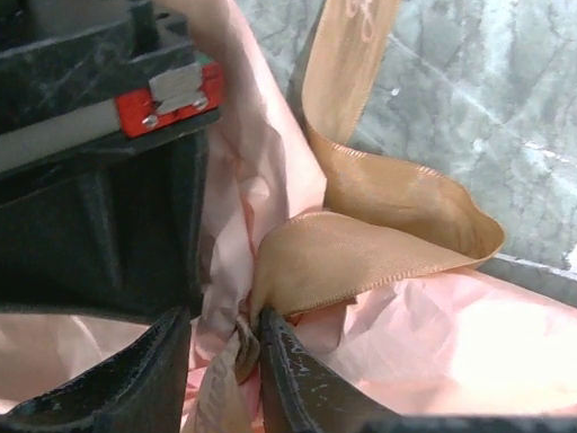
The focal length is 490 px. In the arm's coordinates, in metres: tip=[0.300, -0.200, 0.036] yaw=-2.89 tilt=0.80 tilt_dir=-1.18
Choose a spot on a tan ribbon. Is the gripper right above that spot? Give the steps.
Tan ribbon: pixel (349, 258)
Spot straight below the gripper: (226, 316)
Offset right in the image ≈ 0.036 m
Offset up in the image ≈ 0.021 m
Image right, in the arm's axes = (cos(yaw), sin(yaw)) = (cos(-2.89), sin(-2.89)) = (-0.969, -0.249)
Image up, in the arm's axes = (-sin(yaw), cos(yaw)) = (0.249, -0.969)
Move = offset right × image right + offset up × image up = 0.036 × (-0.969, -0.249) + 0.021 × (0.249, -0.969) = (-0.030, -0.029) m
Goal = tip + move = (0.300, -0.200) + (-0.030, -0.029) = (0.270, -0.229) m
Distance to move = √((-0.030)² + (-0.029)²) = 0.042 m
Lined up (within 0.02 m)? 0.042 ≥ 0.02, so no
